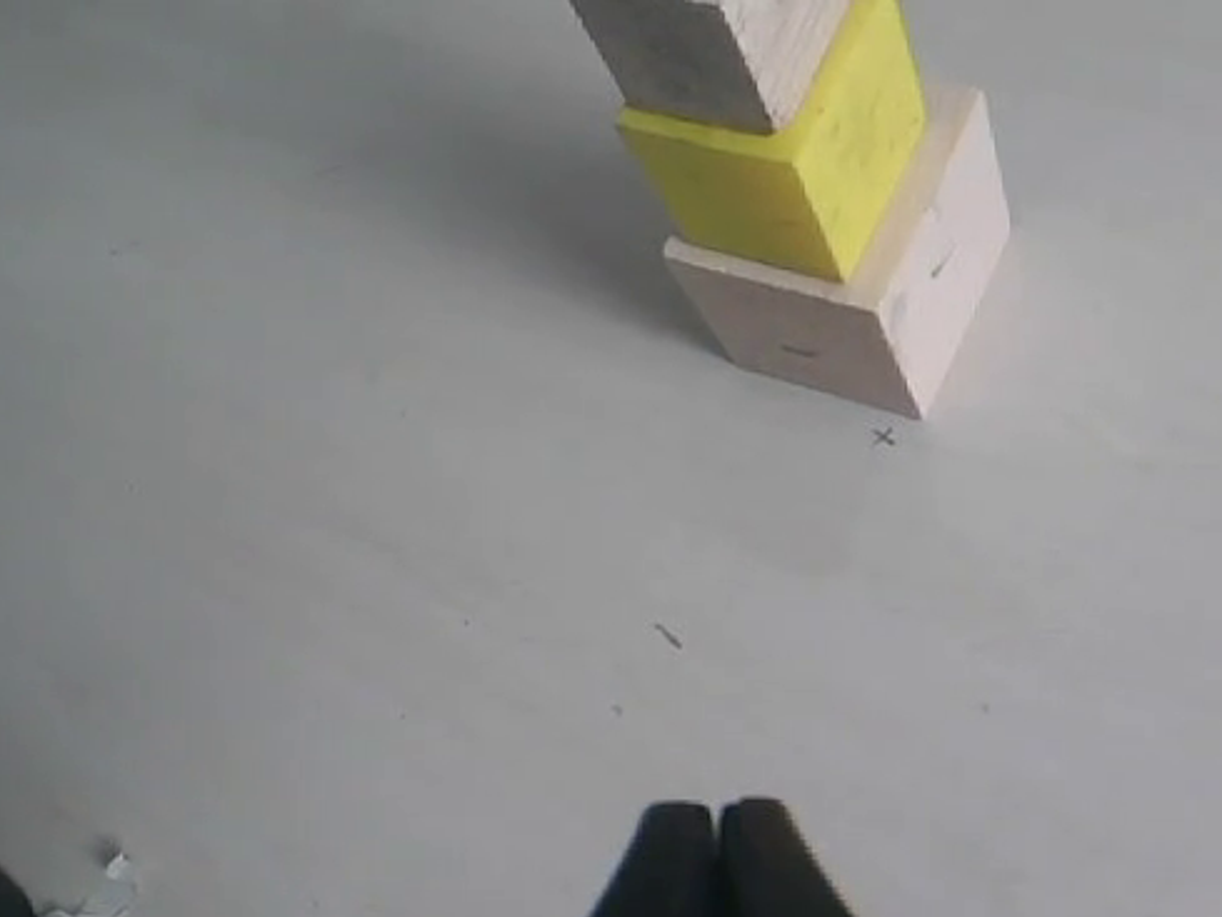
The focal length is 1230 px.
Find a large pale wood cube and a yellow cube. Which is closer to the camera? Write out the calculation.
Large pale wood cube: pixel (873, 338), depth ≈ 39.2 cm
Yellow cube: pixel (795, 198), depth ≈ 34.1 cm
Comparison: 34.1 < 39.2
Closer to the camera: yellow cube
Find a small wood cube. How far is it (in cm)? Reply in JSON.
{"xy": [730, 63], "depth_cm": 30.1}
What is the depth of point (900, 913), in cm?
39.0
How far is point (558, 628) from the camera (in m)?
0.47
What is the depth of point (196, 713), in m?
0.52
